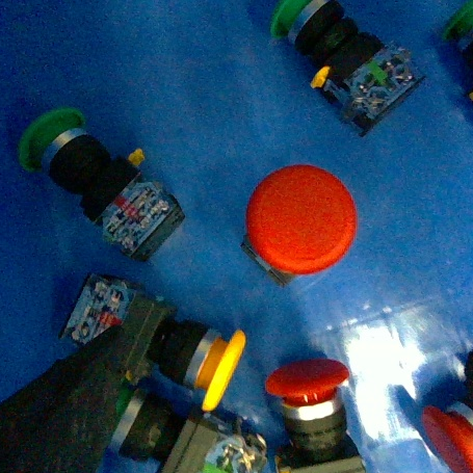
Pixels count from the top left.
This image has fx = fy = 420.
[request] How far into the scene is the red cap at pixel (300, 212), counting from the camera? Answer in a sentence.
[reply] It's 5.4 in away.
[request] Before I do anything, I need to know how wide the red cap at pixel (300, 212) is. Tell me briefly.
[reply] About 1.4 in across.
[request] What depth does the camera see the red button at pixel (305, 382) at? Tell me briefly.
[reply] Approximately 6.8 in.
